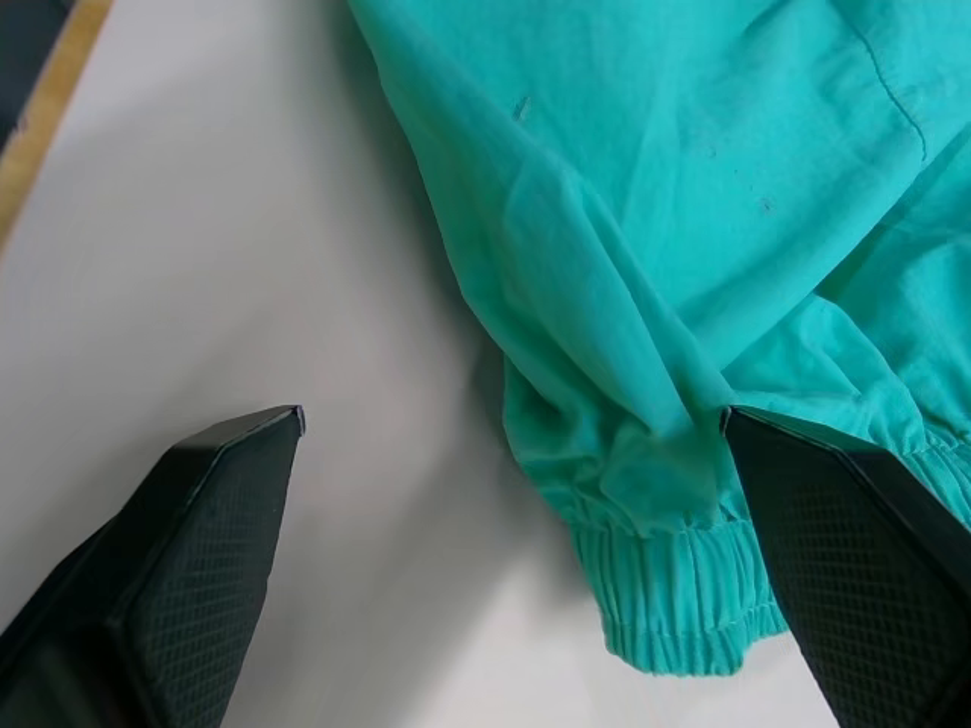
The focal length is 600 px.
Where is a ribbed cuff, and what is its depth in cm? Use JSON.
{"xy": [686, 599], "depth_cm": 10.8}
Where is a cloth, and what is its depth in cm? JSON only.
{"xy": [703, 211], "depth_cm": 12.8}
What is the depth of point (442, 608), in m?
0.114
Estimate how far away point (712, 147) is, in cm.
13.1
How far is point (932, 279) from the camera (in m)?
0.146
